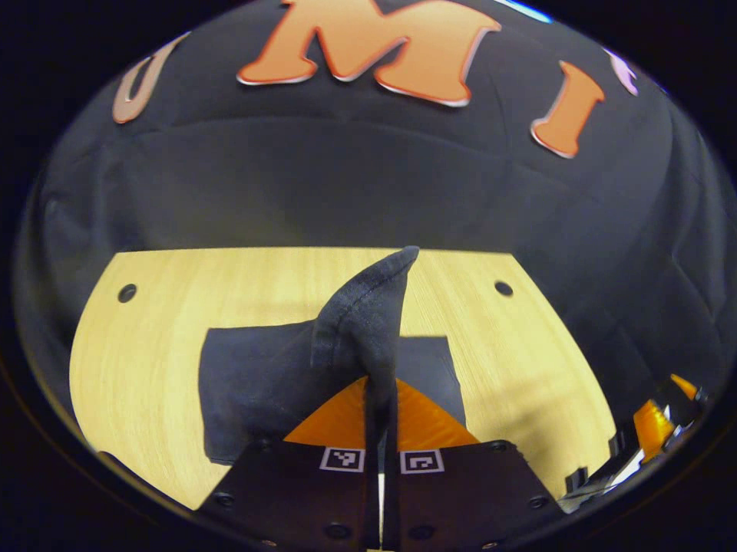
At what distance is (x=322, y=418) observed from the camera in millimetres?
97

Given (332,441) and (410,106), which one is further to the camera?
(410,106)

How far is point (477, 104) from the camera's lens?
294 mm

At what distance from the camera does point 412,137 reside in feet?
1.239

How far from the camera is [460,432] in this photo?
0.263 feet

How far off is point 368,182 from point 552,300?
76.8 centimetres

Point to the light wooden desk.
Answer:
(137, 368)

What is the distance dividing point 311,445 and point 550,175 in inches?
22.44

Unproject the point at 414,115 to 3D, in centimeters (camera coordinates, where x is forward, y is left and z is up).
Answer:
(33.8, -7.4, 32.0)

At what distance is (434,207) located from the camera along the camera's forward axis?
0.500 meters

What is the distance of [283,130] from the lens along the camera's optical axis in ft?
1.148

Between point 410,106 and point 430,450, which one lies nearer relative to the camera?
point 430,450

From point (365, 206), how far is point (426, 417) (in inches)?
18.73

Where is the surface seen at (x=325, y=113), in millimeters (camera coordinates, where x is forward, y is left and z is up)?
(330, 78, 315)

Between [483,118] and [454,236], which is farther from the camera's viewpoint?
[454,236]

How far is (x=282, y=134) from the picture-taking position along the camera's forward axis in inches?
13.99

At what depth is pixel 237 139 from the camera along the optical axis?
1.128 ft

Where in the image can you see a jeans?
[253, 383]

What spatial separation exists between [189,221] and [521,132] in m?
0.748
